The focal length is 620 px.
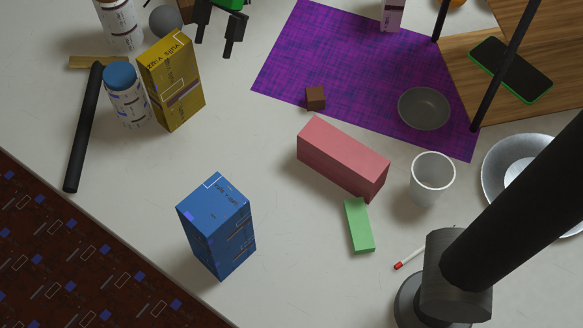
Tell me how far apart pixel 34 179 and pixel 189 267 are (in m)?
1.282

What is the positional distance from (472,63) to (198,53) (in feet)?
1.781

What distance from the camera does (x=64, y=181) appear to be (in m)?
1.069

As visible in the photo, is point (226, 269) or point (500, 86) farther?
point (500, 86)

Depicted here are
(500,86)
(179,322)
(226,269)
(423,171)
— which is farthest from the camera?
(179,322)

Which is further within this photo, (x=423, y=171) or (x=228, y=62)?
(x=228, y=62)

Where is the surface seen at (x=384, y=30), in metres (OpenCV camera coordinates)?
(0.190, -0.270, 1.253)

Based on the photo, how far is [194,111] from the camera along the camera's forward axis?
45.40 inches

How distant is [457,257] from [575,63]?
2.200 feet

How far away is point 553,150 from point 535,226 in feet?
0.305

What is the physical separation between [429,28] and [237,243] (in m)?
0.628

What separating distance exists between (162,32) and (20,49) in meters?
0.294

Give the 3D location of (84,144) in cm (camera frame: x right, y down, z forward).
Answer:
(-37.2, -3.4, 110.6)

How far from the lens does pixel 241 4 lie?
93.8 cm

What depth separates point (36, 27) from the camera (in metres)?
1.264

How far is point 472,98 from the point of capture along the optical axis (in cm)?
117.1

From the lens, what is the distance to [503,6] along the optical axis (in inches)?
38.60

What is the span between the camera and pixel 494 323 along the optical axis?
97.2 cm

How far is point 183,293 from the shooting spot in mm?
1893

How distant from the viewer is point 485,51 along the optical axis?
3.986 feet

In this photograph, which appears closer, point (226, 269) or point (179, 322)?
point (226, 269)

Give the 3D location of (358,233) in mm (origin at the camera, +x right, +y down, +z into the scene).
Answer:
(112, 116, 1023)

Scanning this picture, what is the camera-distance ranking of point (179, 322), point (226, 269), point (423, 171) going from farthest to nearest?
1. point (179, 322)
2. point (423, 171)
3. point (226, 269)
